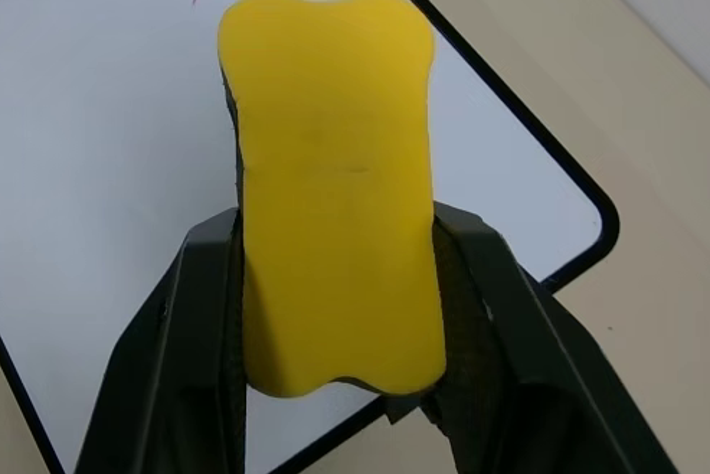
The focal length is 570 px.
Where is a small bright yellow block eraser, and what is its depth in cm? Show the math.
Pixel: (327, 78)
Opposite edges: (324, 1), (337, 379)
Size in pixels = √((337 - 324)² + (379 - 1)²) = 378 px
Actual size ≈ 6.1 cm
Depth = focal length × actual size / size in pixels = 570 × 6.1 / 378 = 9.2 cm
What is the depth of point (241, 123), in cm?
9.0
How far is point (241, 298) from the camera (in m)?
0.083
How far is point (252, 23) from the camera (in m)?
0.096
